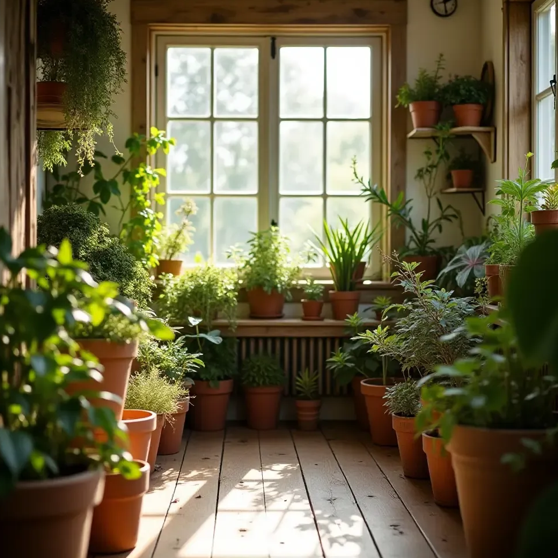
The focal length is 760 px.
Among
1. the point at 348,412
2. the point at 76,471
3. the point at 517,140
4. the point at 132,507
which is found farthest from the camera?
the point at 348,412

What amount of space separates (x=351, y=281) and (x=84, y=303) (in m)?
2.72

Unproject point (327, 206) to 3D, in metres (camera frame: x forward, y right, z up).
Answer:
(4.95, 0.32, 0.47)

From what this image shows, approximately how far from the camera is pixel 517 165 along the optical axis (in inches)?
163

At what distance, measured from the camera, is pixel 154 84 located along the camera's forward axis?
488 centimetres

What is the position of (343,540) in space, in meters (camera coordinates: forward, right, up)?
(2.67, 0.23, -0.92)

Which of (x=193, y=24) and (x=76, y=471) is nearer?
(x=76, y=471)

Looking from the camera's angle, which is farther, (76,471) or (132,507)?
(132,507)

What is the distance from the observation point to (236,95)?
492cm

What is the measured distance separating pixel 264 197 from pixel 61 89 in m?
1.88

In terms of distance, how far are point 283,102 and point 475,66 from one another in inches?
49.0

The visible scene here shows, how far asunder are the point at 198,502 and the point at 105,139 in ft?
8.46

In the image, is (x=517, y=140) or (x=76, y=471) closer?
(x=76, y=471)

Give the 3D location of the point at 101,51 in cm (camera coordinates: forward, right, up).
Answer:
(326, -77, 98)

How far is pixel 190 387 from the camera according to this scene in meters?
4.22

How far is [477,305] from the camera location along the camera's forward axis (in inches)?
134

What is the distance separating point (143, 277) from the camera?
3817mm

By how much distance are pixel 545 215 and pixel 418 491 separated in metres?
1.29

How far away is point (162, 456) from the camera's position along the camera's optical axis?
13.0 ft

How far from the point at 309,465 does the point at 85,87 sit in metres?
2.06

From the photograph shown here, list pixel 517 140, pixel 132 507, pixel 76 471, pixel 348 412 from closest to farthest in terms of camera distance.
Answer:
pixel 76 471 → pixel 132 507 → pixel 517 140 → pixel 348 412

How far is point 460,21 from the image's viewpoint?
4.80 metres

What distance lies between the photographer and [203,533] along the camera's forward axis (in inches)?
108
